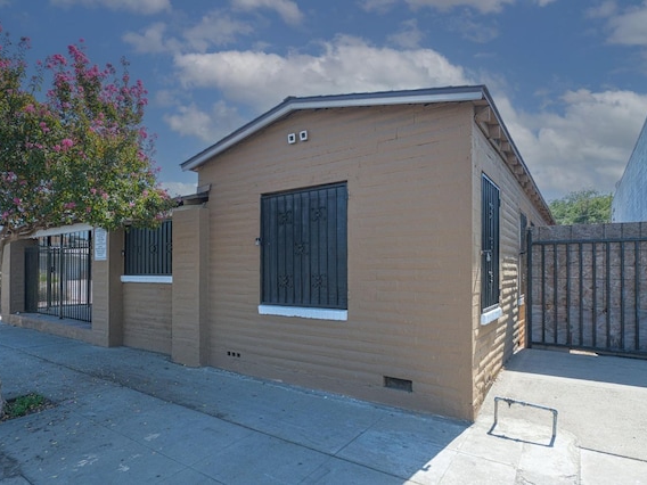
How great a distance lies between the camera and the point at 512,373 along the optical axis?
626 centimetres

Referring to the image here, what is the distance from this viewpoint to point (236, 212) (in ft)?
22.9

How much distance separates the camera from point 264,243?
6622 millimetres

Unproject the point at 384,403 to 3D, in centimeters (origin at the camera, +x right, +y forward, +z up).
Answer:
(75, 523, -198)

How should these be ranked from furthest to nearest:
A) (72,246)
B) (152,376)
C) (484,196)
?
(72,246) > (152,376) > (484,196)

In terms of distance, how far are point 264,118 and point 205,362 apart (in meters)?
4.17

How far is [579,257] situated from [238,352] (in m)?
6.17

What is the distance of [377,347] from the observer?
531cm

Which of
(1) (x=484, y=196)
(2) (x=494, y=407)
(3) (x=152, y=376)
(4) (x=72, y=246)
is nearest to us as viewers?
(2) (x=494, y=407)

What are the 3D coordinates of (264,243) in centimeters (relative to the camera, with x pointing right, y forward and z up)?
(-92, 662, -1)

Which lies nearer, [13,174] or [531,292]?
[13,174]

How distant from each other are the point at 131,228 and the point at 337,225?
209 inches

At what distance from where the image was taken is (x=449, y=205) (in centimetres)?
486

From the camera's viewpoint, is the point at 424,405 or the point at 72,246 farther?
the point at 72,246

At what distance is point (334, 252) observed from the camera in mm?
5838

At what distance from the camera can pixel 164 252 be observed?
837 cm

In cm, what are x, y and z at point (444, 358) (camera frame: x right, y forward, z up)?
(136, 481, -130)

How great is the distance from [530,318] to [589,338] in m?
0.96

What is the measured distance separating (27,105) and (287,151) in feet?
10.7

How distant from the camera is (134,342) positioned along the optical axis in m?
8.79

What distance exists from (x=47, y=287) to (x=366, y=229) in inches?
406

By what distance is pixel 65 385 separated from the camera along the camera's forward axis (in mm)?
6260

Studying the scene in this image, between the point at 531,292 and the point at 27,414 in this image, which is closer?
the point at 27,414
